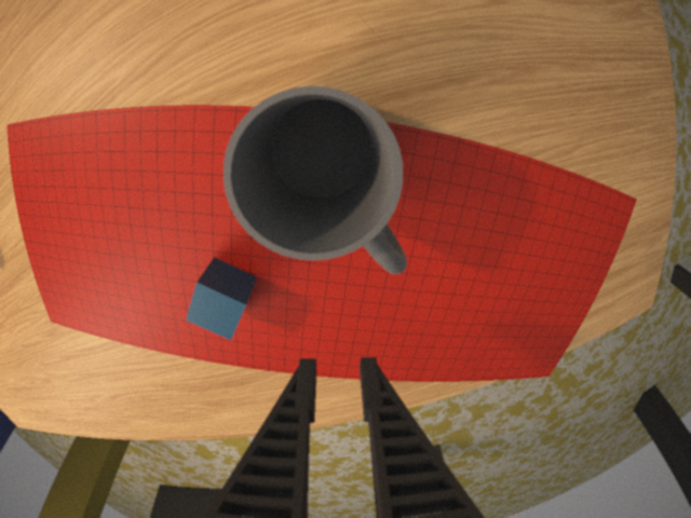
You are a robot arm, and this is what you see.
From where the picture was taken, the mug seen at (x=316, y=176) is about 0.188 m away.
The depth of the cube seen at (x=220, y=298) is 0.190 m.
From the viewpoint of this photo, the spot at pixel (x=200, y=256) is 0.214 m away.
Straight-line distance, the mug seen at (x=316, y=176) to the cube seen at (x=220, y=298): 0.097 m.
Comparing the spot at pixel (x=475, y=275) and the spot at pixel (x=284, y=161), the smaller distance from the camera belongs to the spot at pixel (x=284, y=161).
From the lens, the spot at pixel (x=648, y=354) is about 1.364 m away.
